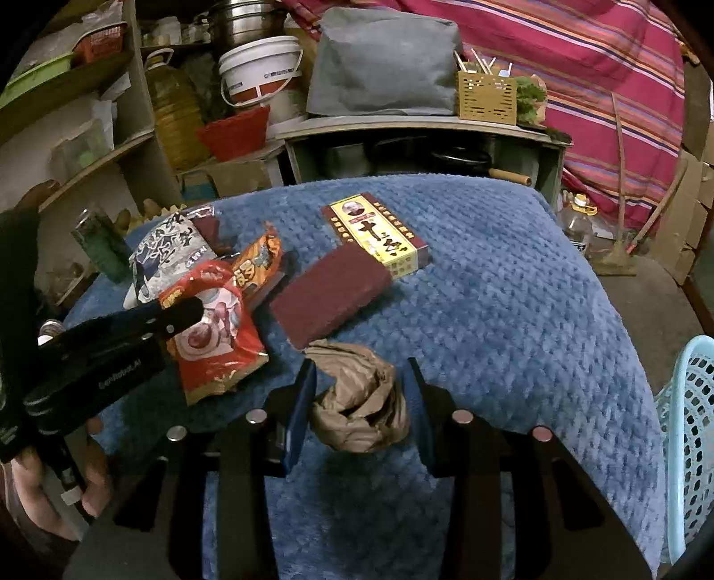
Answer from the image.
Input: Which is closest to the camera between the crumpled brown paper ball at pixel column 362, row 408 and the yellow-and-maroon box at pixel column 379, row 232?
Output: The crumpled brown paper ball
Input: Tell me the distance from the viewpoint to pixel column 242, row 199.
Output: Approx. 376 millimetres
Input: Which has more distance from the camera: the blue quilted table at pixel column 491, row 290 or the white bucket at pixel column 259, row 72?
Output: The white bucket
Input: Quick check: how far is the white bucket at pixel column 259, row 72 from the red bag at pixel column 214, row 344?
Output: Approx. 902 millimetres
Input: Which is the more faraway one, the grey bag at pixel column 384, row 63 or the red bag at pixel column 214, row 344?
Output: The grey bag
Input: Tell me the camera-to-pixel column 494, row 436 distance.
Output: Approx. 63 millimetres
